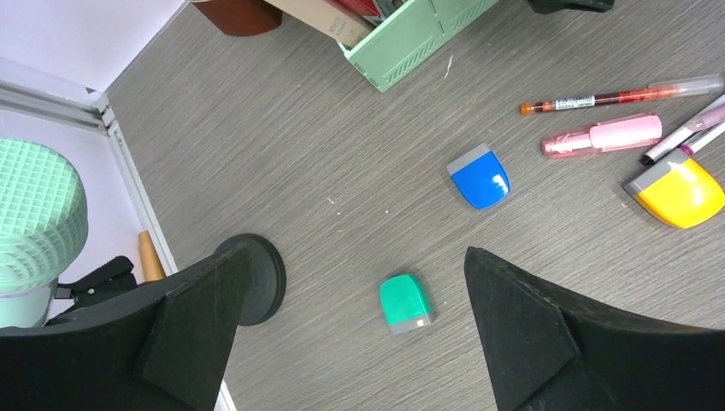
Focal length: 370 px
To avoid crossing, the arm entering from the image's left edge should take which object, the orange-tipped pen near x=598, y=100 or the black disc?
The black disc
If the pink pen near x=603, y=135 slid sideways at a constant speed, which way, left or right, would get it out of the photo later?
Left
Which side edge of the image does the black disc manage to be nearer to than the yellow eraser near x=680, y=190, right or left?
Left
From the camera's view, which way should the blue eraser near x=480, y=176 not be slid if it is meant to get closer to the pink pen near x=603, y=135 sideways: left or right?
Left
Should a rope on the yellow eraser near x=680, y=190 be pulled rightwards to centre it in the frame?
No
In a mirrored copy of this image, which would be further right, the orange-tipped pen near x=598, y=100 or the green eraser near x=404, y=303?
The green eraser
